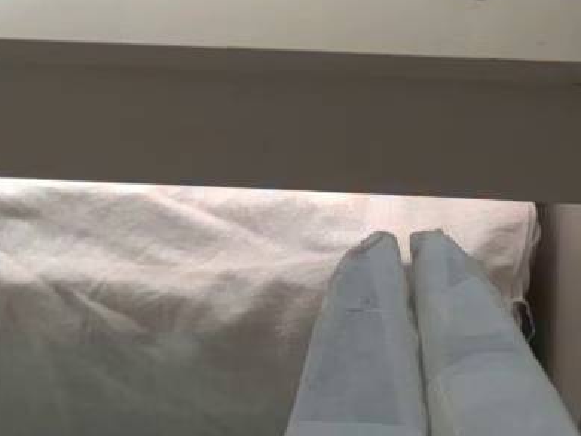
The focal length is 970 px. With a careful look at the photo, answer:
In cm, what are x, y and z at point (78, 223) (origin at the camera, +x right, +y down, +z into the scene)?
(-19.8, 0.7, 91.5)

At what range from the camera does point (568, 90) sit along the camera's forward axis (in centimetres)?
55.7

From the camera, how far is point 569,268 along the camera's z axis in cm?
80.0

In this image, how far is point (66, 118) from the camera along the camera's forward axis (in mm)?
598

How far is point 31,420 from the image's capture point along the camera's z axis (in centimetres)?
91.5

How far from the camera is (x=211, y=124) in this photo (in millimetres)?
592

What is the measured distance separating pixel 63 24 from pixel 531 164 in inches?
11.36

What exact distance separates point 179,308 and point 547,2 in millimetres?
426

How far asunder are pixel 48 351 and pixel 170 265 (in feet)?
0.46

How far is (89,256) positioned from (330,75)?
412 millimetres

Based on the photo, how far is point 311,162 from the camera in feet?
1.98

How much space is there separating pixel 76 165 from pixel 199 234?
290 millimetres

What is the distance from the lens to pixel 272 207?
2.962 ft

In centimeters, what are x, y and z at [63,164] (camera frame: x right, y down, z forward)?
(-14.3, -3.2, 62.1)

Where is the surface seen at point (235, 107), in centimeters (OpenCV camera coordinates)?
(-3.2, -6.3, 58.2)

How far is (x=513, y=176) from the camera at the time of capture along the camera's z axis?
0.60 meters

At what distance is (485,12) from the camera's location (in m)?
0.59
